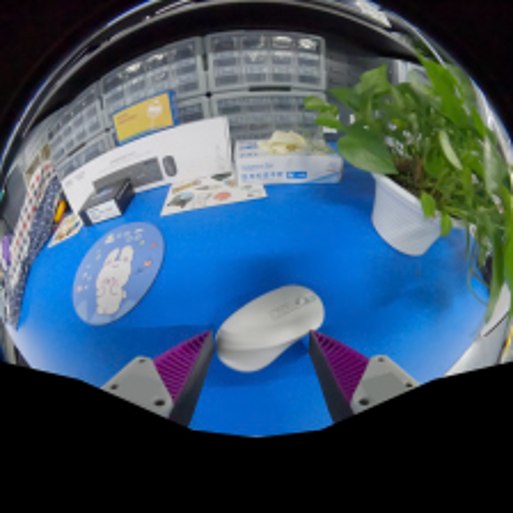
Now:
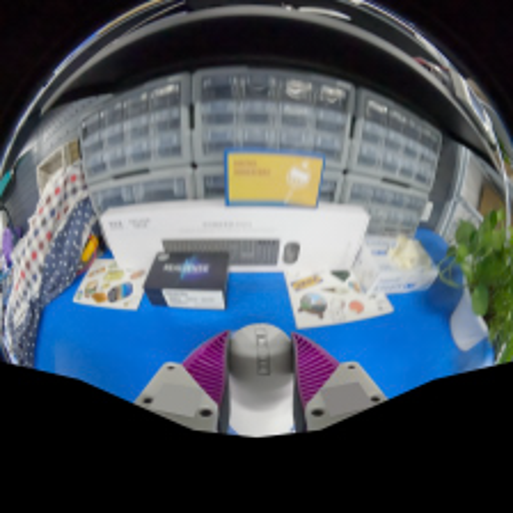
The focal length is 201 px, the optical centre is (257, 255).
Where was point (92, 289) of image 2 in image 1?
[59, 235]
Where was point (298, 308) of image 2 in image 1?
[168, 203]
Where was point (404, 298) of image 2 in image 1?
[291, 187]
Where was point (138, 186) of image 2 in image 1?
[81, 155]
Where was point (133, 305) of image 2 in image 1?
[77, 231]
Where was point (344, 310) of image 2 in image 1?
[208, 199]
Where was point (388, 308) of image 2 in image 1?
[261, 194]
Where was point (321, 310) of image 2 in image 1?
[185, 202]
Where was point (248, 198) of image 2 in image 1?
[128, 135]
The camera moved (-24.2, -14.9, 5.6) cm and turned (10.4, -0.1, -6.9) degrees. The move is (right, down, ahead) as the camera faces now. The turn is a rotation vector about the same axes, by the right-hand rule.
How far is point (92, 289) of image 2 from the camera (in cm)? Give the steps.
Match in image 1: (59, 235)
Lens distortion: too large to triangulate
Depth ~ 33.3 cm
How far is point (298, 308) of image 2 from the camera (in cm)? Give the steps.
Match in image 1: (168, 203)
Lens distortion: too large to triangulate
Depth ~ 33.5 cm
